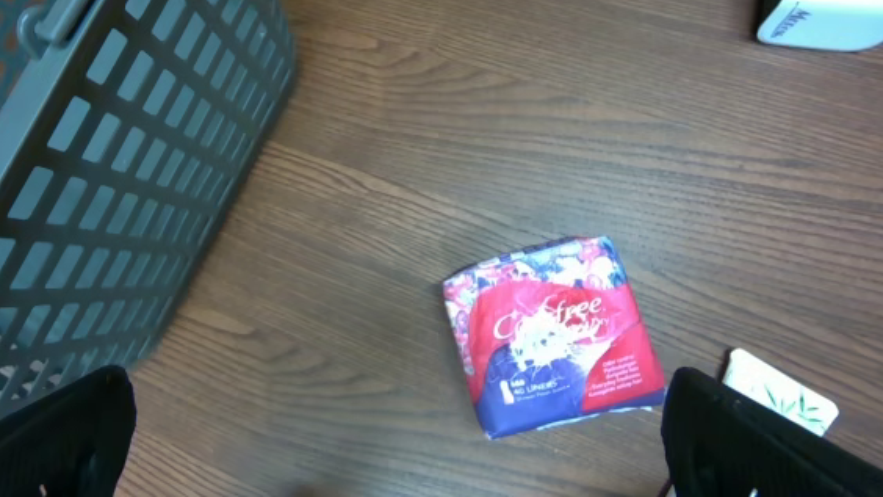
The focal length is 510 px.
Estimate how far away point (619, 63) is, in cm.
43.6
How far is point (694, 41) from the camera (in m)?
0.430
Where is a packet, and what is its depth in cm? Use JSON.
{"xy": [561, 362], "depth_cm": 34.9}
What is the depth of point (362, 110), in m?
0.465
